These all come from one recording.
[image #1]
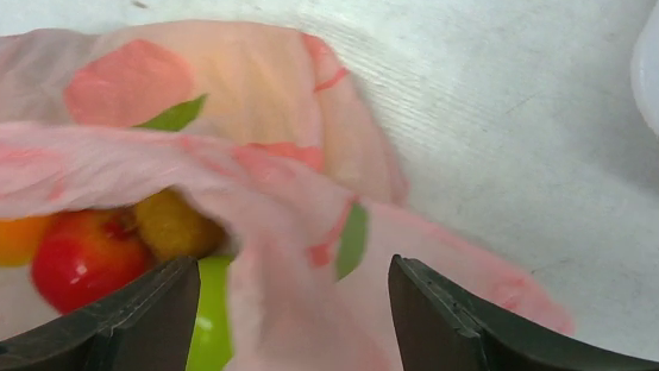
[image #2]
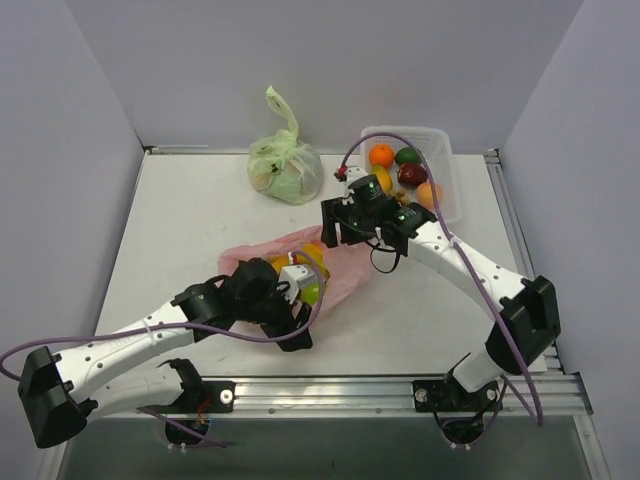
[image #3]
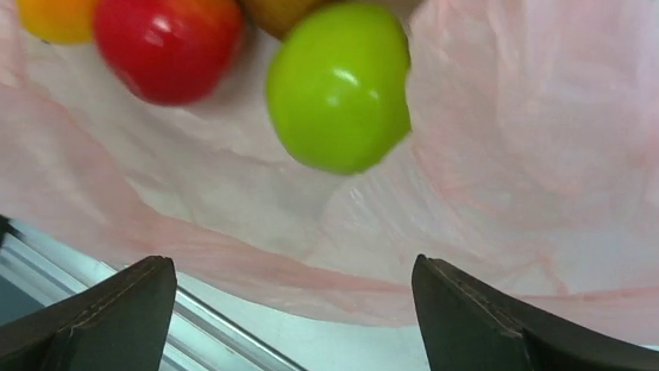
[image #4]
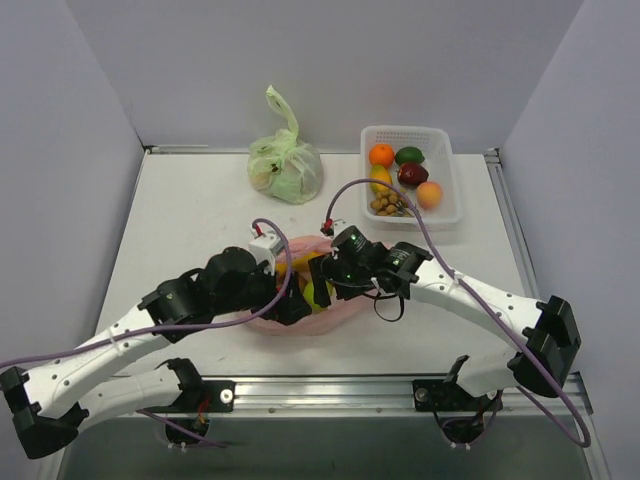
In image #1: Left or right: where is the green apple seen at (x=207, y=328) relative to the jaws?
left

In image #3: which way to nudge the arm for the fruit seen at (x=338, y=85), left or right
right

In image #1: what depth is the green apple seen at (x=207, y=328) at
approximately 0.261 meters

